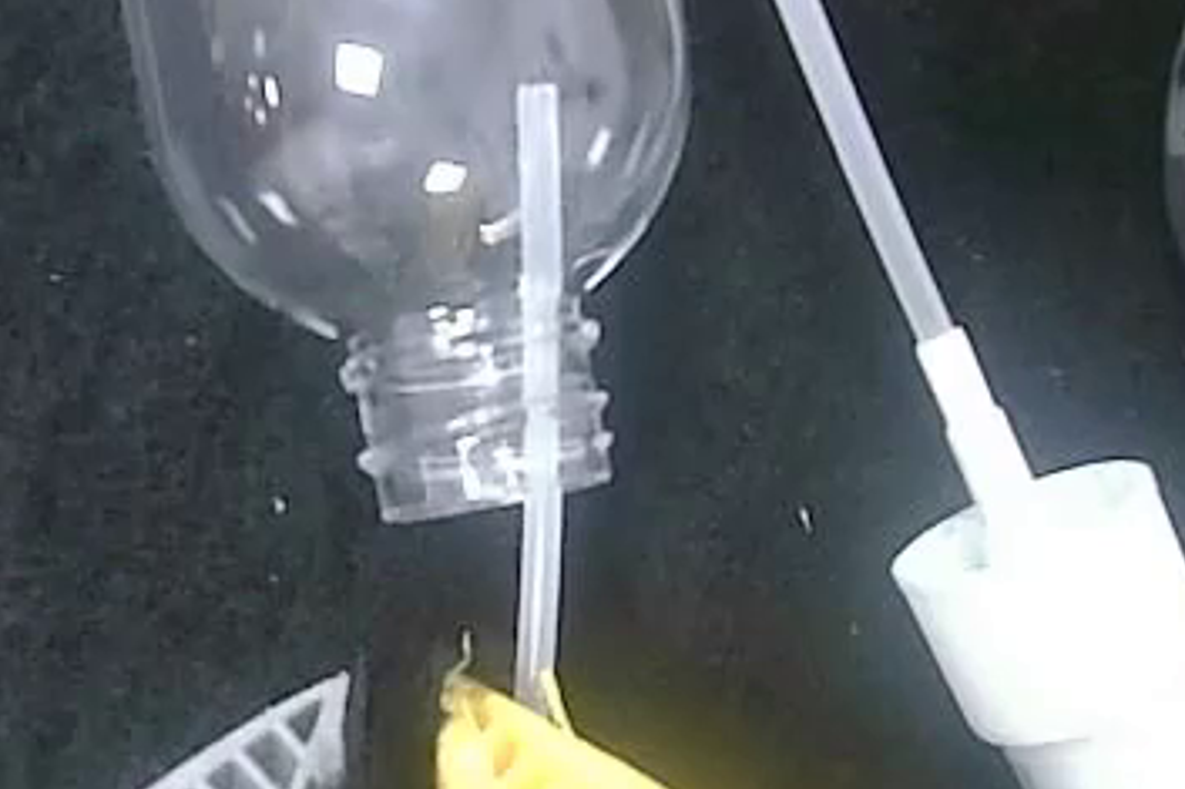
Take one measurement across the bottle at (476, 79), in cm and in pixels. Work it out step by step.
Actual span ≈ 4.3 cm
Edges: (152, 140), (684, 41)
Apparent span = √((684 - 152)² + (140 - 41)²) = 541 px
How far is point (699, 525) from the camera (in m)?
0.149
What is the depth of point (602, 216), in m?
0.118
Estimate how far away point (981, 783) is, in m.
0.149
